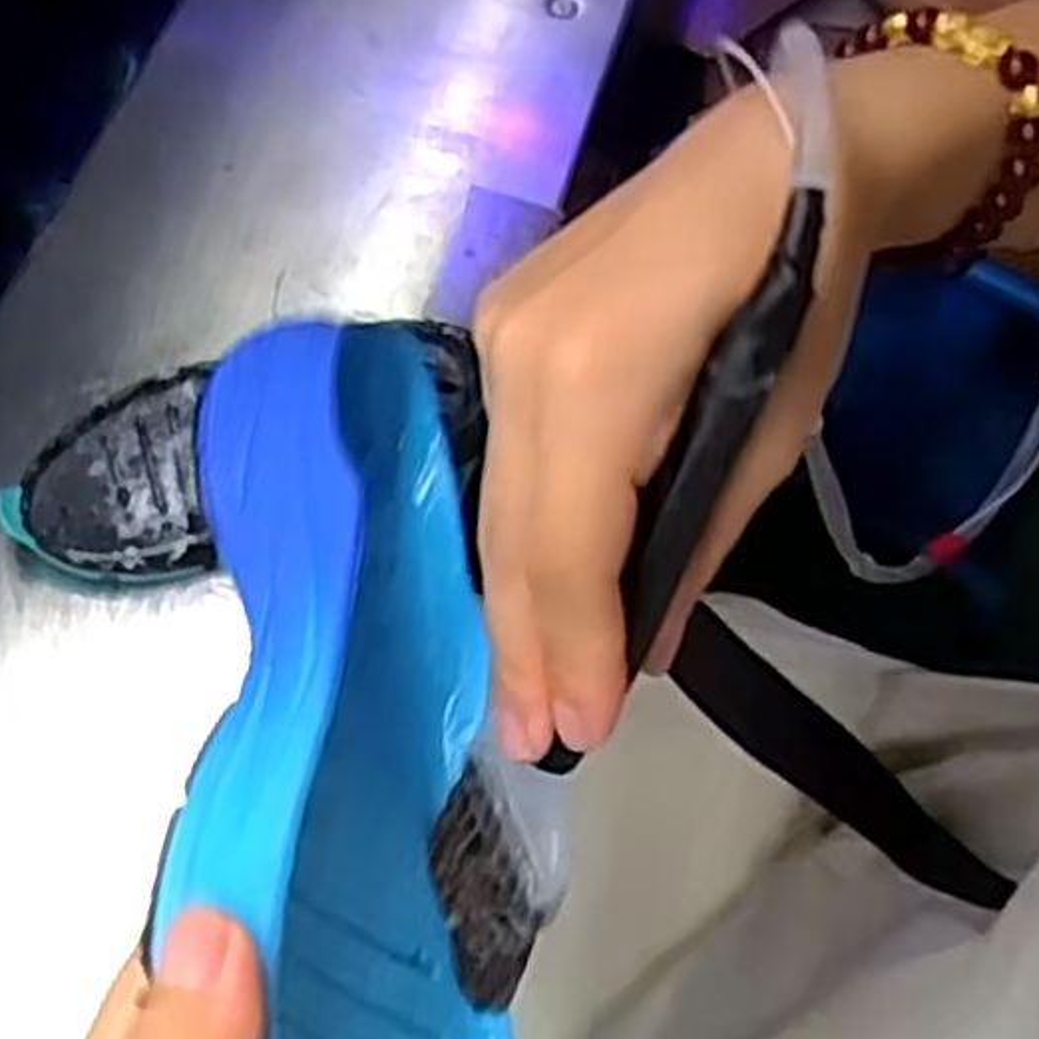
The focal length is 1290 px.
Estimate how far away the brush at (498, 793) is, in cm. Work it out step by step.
Edge pixels: (824, 77), (452, 968)
Physical span across the line of sight: about 18.9 cm
Span in pixels = sqrt((824 - 452)^2 + (968 - 77)^2) = 966 px
Depth = focal length * physical span / span in pixels = 1290 * 18.9 / 966 = 25.2 cm
